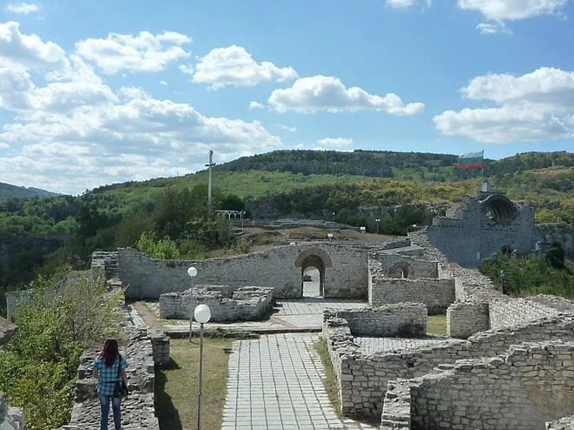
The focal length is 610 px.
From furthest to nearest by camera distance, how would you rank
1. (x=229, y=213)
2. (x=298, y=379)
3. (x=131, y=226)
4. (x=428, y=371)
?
1. (x=229, y=213)
2. (x=131, y=226)
3. (x=298, y=379)
4. (x=428, y=371)

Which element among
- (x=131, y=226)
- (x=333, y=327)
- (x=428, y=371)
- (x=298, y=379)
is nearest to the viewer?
(x=428, y=371)

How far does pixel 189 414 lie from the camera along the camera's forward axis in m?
10.3

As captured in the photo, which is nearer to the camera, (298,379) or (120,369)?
(120,369)

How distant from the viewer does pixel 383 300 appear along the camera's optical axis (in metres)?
23.4

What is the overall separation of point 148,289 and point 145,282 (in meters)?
0.33

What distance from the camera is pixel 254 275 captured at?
26842 millimetres

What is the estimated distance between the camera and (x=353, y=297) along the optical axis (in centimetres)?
2739

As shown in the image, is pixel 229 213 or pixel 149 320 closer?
pixel 149 320

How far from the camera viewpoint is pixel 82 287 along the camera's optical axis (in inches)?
582

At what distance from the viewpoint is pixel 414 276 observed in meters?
27.0

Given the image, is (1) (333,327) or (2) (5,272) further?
(2) (5,272)

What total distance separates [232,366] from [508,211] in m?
35.5

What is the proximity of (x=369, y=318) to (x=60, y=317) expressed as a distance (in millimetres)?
7936

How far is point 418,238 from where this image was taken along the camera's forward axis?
35662 mm

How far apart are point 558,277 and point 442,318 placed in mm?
5796

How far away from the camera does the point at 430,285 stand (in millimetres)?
22195

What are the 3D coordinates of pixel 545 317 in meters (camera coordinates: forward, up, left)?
(11.38, -1.95, -4.92)

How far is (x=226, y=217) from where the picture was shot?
48987mm

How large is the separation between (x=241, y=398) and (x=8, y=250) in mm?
69441

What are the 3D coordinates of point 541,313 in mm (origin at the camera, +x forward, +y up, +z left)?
(12982, -2147, -5519)

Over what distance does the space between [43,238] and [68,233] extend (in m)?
3.43

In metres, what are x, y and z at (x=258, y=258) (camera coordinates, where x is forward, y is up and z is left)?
(26.84, -1.89, 1.24)
